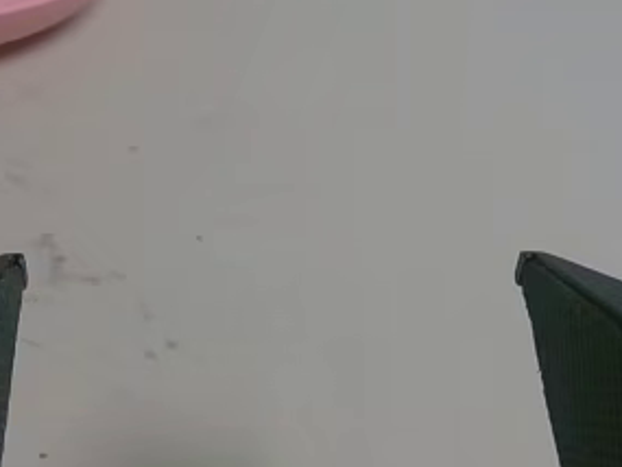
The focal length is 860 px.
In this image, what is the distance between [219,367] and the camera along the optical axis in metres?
0.200

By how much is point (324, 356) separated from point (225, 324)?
2.5cm

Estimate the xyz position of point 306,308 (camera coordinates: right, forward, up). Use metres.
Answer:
(-0.002, 0.223, -0.019)

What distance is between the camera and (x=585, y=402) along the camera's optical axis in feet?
0.366

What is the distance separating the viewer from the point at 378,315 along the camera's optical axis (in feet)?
0.751

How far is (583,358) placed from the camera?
113mm

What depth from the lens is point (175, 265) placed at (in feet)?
0.722

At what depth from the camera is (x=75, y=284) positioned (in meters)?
0.205

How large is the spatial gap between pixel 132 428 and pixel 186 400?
0.015 m

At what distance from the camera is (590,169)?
0.309 metres

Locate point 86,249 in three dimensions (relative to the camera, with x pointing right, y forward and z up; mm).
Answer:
(-58, 215, -4)

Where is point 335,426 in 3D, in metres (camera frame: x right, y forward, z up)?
(0.005, 0.199, -0.044)

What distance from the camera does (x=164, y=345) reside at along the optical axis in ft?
0.656

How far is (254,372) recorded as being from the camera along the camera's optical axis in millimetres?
203
